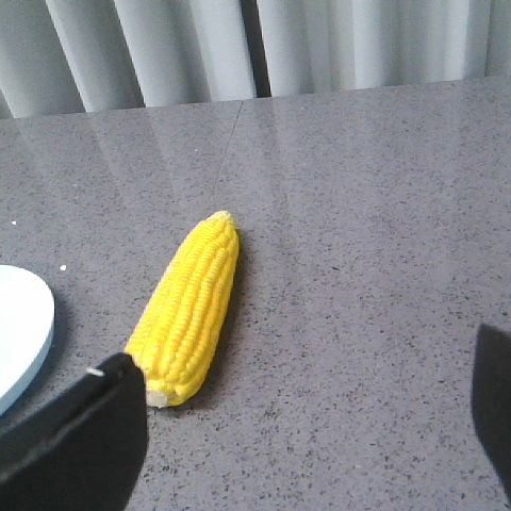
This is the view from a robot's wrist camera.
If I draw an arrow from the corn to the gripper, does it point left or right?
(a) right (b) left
(a) right
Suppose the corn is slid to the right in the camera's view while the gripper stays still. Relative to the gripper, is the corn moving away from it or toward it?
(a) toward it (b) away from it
(a) toward it
